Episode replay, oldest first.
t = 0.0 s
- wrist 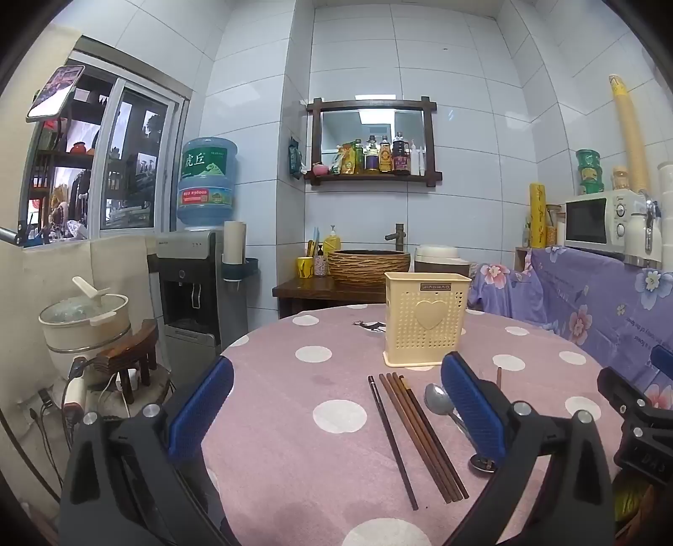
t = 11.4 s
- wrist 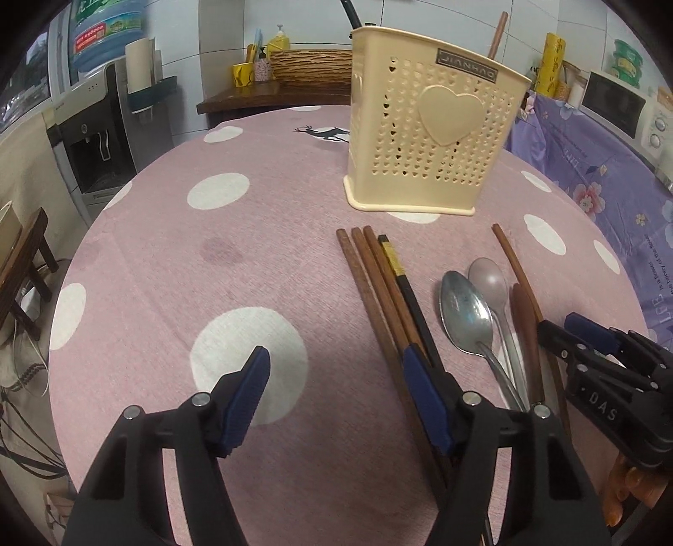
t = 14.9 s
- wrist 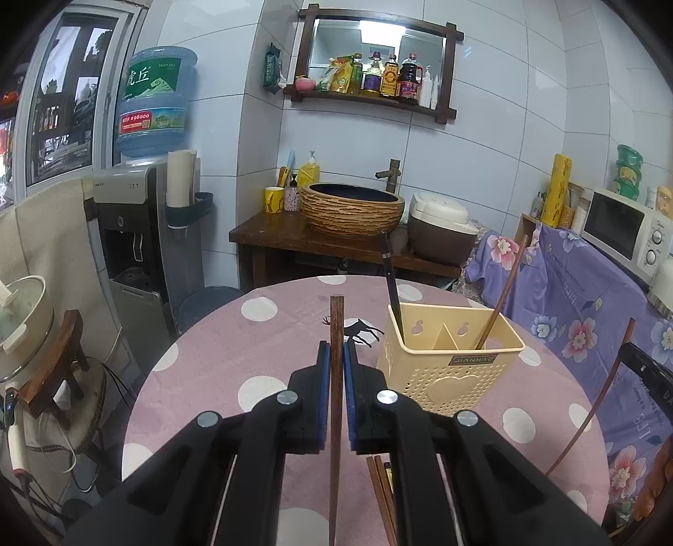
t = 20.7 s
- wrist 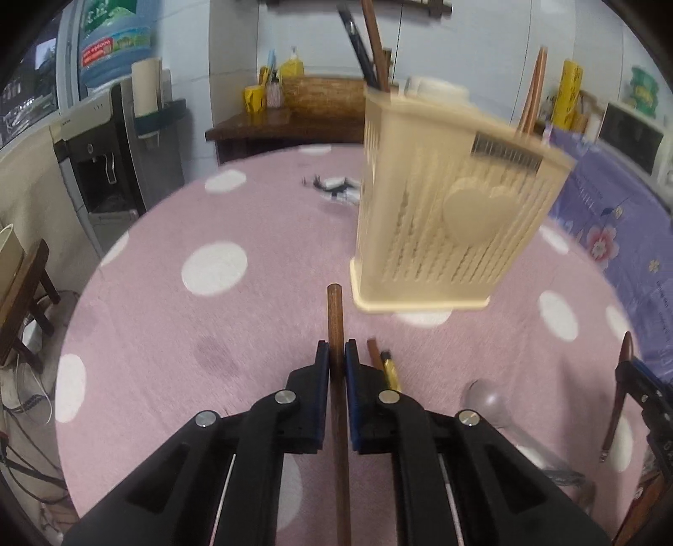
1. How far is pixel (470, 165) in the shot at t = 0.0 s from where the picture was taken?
About 1.260 m
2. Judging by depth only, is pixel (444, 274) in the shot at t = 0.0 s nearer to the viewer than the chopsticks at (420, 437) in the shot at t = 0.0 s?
Nope
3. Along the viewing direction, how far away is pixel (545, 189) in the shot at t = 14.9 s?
About 0.994 m
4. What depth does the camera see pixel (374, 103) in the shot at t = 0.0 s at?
About 1.248 m
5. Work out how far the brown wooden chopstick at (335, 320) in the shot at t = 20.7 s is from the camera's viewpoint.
About 0.141 m
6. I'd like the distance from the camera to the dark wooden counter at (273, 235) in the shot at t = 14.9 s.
About 0.831 m
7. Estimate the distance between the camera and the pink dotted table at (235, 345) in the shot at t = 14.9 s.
About 0.379 m
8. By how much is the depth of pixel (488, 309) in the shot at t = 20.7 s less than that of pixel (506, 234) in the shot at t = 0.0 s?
1.075 m
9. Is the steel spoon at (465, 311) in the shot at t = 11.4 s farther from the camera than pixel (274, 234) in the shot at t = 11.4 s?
Nope
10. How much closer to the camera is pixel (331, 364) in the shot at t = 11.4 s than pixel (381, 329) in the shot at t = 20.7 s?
0.062 m
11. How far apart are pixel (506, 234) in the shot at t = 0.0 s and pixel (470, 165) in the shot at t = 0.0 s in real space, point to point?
About 0.460 m
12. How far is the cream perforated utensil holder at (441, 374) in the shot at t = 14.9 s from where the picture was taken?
About 0.212 m
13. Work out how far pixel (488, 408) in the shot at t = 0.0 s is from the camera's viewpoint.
About 0.066 m
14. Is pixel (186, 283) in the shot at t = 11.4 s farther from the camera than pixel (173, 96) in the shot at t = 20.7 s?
Nope
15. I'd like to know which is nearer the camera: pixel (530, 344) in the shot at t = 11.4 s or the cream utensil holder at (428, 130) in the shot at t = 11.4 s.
Pixel (530, 344) in the shot at t = 11.4 s
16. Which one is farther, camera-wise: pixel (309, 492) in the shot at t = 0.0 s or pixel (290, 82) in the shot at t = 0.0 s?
Pixel (290, 82) in the shot at t = 0.0 s
